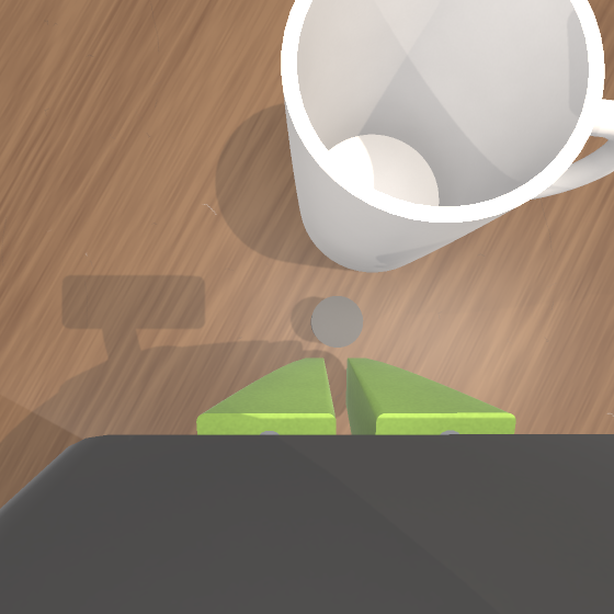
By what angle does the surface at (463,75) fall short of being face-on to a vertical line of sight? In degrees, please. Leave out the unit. 89
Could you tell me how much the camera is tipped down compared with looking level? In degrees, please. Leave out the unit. 87
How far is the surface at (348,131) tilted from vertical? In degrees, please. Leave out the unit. 2
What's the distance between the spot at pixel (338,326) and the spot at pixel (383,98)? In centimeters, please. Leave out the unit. 10
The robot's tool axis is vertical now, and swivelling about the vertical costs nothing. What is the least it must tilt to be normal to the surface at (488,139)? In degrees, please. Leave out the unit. 89
